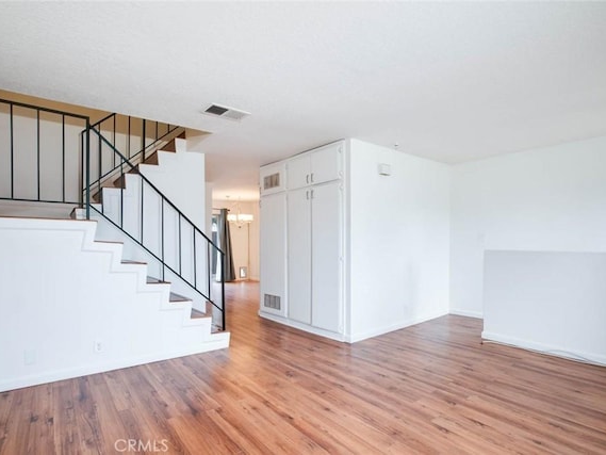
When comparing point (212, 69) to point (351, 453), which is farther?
point (212, 69)

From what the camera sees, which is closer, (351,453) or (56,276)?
(351,453)

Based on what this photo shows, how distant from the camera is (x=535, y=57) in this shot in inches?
94.2

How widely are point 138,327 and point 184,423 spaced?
4.75ft

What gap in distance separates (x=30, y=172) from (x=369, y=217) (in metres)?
4.60

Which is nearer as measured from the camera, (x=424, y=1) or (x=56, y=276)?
(x=424, y=1)

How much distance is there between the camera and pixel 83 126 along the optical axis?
482cm

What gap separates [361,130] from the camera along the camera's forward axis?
3968 mm

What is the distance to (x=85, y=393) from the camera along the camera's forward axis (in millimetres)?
2763

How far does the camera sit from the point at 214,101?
308 centimetres

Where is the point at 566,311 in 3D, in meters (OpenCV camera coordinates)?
(2.84, 0.91, 3.74)

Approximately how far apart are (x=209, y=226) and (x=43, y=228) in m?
4.27

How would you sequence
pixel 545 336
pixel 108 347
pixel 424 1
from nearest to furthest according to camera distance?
pixel 424 1, pixel 108 347, pixel 545 336

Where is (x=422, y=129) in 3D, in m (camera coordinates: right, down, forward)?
(1.38, -1.14, 3.97)

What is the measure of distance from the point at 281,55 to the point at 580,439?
125 inches

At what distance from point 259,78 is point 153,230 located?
273cm

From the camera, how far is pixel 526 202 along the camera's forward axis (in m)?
5.07

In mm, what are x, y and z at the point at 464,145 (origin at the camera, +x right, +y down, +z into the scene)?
(2216, -1126, 4704)

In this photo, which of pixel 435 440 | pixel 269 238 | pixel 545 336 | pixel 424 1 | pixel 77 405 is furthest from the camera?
pixel 269 238

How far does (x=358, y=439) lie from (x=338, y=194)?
9.26 ft

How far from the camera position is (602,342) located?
11.5ft

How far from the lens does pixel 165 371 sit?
3253 millimetres

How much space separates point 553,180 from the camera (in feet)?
15.8
